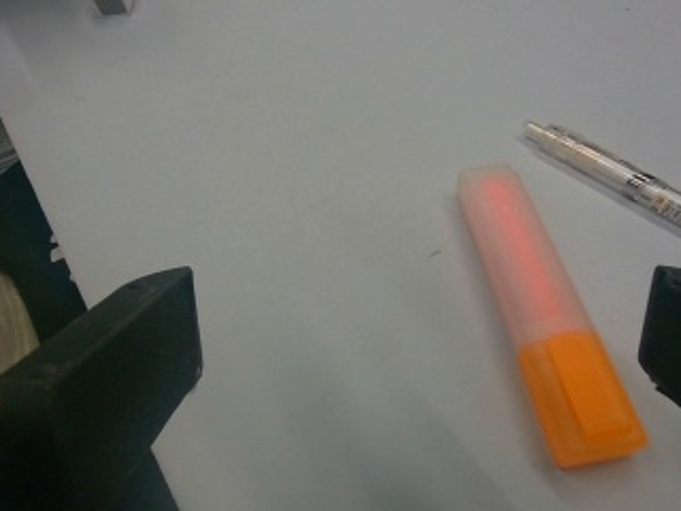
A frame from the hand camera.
What size is the orange highlighter along its longest edge, in cm? A rough figure will do.
=> My estimate is 12 cm.
Would a 1 cm slot accommodate the orange highlighter widthwise? True or false?
=> false
